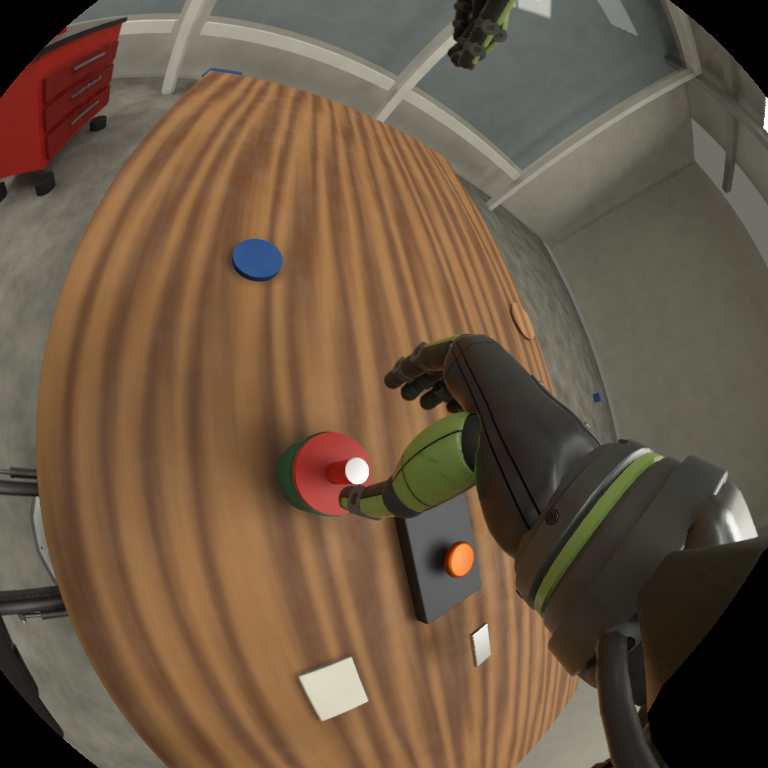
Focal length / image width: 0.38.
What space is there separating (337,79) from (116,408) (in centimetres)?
384.6

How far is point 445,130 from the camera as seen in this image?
2.798 m

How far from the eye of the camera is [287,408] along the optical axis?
0.263 metres

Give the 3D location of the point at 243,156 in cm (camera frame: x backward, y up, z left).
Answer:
(-32.3, 36.7, 22.6)

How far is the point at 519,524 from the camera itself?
64 mm

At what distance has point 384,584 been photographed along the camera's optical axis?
9.99 inches

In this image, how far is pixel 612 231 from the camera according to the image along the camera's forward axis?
4.377 metres

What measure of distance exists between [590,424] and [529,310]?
6.188 ft

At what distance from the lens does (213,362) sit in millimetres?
233

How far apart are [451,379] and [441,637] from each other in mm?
355

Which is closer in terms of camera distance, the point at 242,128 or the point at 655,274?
the point at 242,128

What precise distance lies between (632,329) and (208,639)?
6930mm

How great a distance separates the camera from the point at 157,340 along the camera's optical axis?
0.205 metres

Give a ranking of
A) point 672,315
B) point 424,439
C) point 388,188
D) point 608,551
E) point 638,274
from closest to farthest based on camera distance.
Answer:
point 608,551 < point 424,439 < point 388,188 < point 672,315 < point 638,274

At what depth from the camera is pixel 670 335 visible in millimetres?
3654

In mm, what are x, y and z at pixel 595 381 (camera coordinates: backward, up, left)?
(-4185, 45, -3769)

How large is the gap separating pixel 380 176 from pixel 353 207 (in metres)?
0.186

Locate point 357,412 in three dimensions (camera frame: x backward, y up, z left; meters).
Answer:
(-0.306, -0.030, 0.028)

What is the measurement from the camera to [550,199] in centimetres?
417.6

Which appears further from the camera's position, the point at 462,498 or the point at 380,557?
the point at 462,498

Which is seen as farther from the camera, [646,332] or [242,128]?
[646,332]

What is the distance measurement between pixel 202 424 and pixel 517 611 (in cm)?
53.9

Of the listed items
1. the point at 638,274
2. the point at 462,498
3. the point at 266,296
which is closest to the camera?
the point at 266,296
